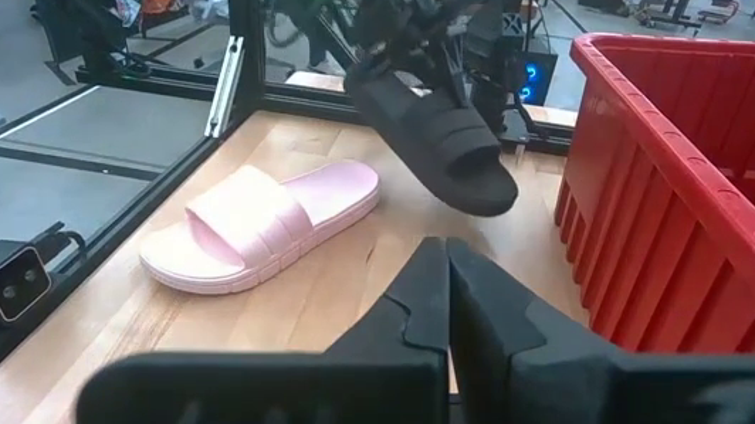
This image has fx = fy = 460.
A grasp on the pink slide at x=260, y=220 requires a jaw opening of about 0.106 m.
For the bin at x=704, y=212 versus the pink slide at x=260, y=220, the deeper object is the pink slide.
